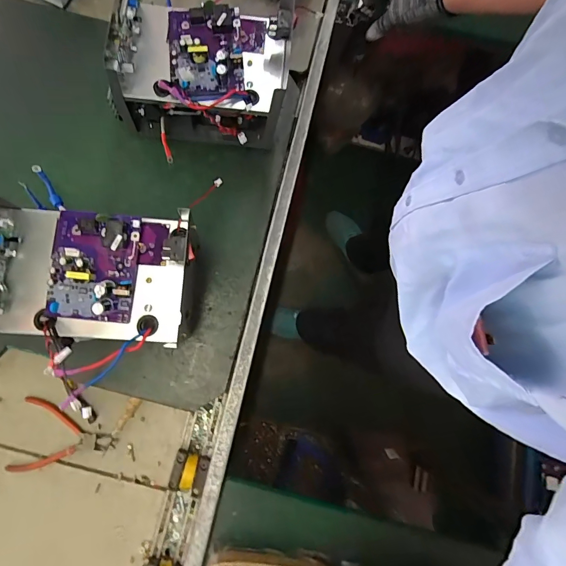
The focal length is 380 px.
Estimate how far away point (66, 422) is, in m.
0.61
